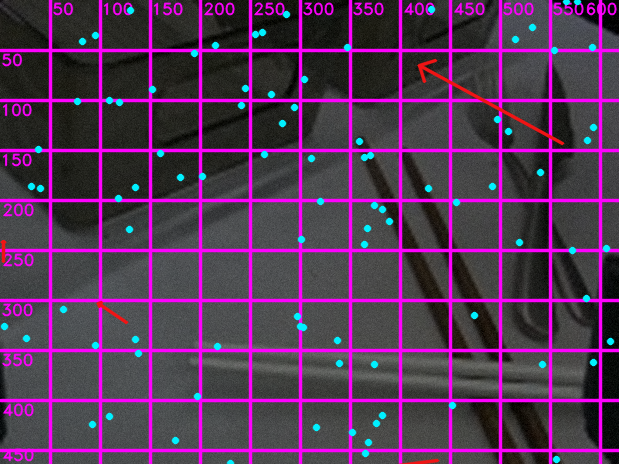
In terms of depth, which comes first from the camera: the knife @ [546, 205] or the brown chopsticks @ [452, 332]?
The brown chopsticks.
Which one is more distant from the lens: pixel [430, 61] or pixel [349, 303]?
Pixel [430, 61].
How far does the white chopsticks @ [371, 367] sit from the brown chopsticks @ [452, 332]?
4cm.
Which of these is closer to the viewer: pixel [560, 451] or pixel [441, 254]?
Pixel [560, 451].
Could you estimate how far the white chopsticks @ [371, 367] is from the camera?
29cm.
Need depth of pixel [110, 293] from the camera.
28cm.
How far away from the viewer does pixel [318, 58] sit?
35cm.
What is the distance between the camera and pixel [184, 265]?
30cm.
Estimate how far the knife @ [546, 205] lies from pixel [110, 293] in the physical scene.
22cm.
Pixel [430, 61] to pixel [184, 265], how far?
23cm.
